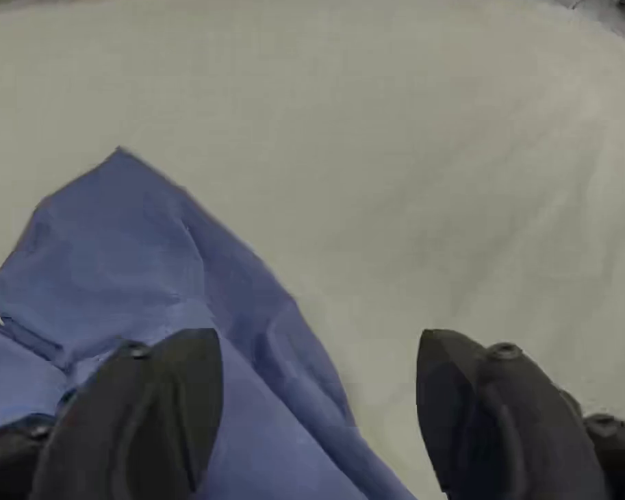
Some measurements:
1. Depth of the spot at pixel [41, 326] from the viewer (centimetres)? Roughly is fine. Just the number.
20
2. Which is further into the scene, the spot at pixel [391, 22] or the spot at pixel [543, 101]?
spot at pixel [391, 22]
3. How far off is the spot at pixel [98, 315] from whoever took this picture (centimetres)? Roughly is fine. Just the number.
20
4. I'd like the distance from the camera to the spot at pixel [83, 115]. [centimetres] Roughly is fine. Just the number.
34
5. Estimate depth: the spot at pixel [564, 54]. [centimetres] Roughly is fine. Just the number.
45
